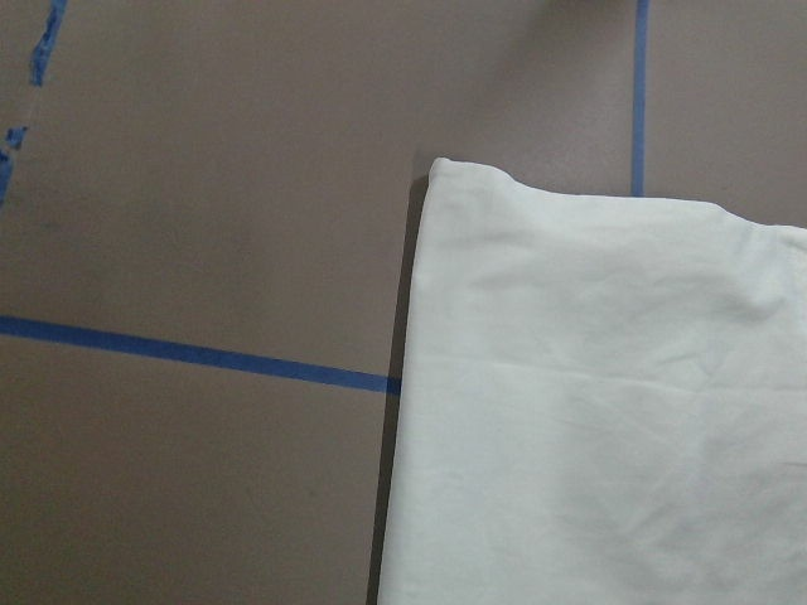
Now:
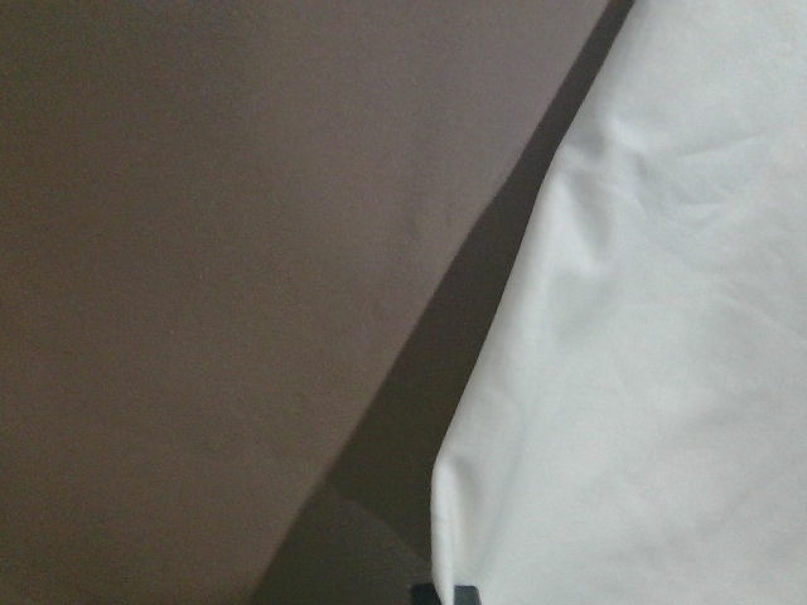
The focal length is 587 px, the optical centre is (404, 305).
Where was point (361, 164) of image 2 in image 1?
out of view
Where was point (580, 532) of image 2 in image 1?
out of view
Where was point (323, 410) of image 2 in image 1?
out of view
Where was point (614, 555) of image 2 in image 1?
out of view
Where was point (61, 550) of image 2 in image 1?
out of view
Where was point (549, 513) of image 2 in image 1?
out of view
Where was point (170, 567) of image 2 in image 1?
out of view
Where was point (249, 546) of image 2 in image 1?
out of view
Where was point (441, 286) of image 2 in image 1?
out of view
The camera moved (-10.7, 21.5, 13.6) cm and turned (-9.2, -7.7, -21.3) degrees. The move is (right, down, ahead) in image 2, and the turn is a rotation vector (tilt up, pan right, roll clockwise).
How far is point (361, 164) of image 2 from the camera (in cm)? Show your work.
Same point in image 1: out of view, so can't triangulate
Estimated depth ≈ 19.7 cm
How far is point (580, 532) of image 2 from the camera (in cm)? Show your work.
Same point in image 1: out of view, so can't triangulate
Estimated depth ≈ 19.3 cm
